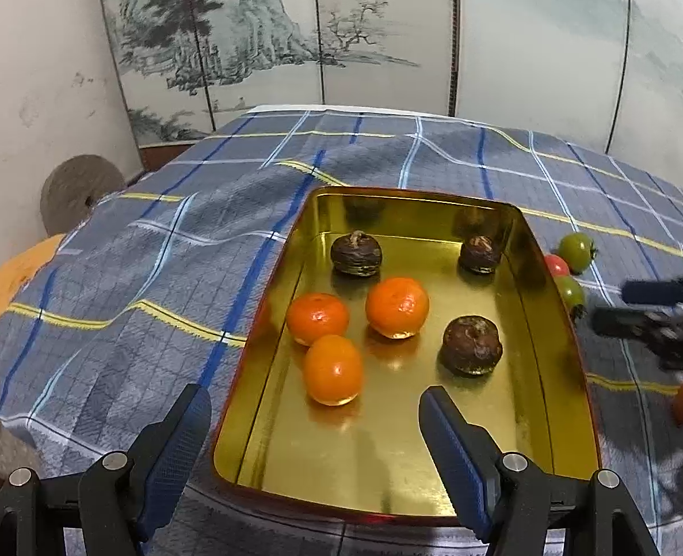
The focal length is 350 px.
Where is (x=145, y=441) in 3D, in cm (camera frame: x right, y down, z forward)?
(-4.9, 4.1, 7.3)

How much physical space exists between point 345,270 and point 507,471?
20.5cm

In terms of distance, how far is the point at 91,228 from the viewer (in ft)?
1.14

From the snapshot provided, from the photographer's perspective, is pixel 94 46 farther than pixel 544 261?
Yes

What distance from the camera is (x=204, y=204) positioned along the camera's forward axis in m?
0.31

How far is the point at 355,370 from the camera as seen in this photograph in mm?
182

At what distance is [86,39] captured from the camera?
3.296 feet

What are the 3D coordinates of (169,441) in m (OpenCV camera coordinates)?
(-0.043, 0.041, 0.075)

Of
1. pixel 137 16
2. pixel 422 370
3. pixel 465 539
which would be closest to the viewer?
pixel 465 539

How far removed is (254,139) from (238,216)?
25.1 centimetres

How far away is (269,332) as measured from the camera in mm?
203

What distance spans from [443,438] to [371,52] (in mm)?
1120

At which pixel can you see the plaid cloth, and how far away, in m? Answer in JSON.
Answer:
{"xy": [127, 275], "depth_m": 0.277}

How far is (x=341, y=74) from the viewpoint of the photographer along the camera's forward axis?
3.411ft

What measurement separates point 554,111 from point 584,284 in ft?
2.59

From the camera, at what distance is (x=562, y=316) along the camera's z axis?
181 millimetres

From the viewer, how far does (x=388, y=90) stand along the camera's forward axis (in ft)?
3.20

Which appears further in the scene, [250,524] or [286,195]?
[286,195]

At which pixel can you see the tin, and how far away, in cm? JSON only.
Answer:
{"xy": [530, 424], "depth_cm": 17.9}
